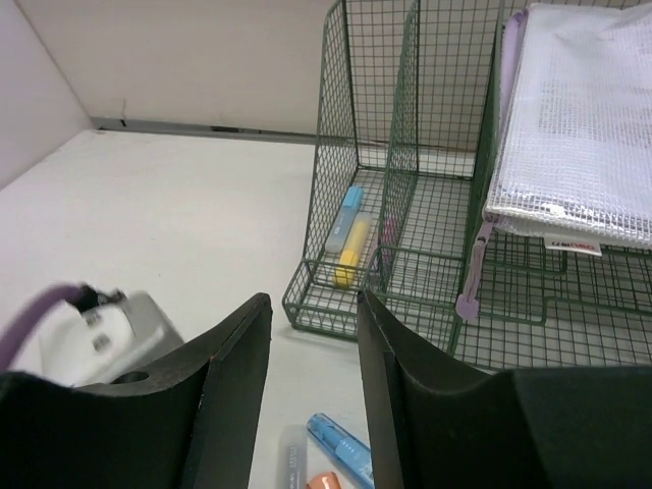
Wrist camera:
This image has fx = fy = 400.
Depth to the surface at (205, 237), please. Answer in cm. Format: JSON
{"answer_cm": 57.6}
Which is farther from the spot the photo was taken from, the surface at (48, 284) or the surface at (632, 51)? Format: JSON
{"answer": "surface at (48, 284)"}
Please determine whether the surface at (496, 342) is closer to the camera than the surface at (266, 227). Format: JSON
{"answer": true}
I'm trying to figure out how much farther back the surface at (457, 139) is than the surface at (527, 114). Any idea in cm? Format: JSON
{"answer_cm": 37.6}
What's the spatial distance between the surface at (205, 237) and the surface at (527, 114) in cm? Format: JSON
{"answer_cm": 44.2}
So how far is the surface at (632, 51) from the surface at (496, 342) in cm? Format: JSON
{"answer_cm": 28.0}
